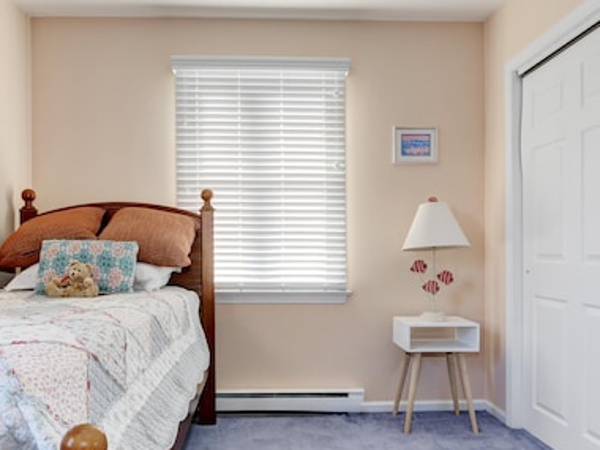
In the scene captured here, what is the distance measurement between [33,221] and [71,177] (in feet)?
1.89

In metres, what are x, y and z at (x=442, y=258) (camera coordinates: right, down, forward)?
(0.89, 0.21, 3.24)

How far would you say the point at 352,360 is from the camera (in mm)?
3170

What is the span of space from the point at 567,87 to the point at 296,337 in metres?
1.97

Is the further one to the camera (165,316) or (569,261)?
(569,261)

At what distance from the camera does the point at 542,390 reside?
272 cm

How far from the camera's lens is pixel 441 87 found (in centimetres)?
334

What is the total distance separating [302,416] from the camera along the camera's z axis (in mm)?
3028

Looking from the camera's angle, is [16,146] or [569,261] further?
[16,146]

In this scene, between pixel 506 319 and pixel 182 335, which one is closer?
pixel 182 335

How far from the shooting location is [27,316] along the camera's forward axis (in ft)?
4.87

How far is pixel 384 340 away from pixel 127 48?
7.95ft

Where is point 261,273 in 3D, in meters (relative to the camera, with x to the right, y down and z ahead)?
(-0.24, 0.31, 3.14)

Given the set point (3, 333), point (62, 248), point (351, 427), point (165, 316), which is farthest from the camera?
point (351, 427)

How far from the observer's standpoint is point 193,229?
285 cm

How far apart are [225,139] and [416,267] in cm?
141

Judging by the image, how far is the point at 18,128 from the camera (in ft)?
9.83

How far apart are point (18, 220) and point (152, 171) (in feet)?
2.81

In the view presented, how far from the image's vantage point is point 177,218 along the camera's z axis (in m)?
2.81

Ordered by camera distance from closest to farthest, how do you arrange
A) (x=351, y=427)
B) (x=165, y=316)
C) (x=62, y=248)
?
1. (x=165, y=316)
2. (x=62, y=248)
3. (x=351, y=427)

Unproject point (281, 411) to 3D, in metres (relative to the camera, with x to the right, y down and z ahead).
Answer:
(-0.11, 1.15, 3.07)

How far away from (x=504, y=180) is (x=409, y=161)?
0.56 metres

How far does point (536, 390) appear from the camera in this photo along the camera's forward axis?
9.11 ft
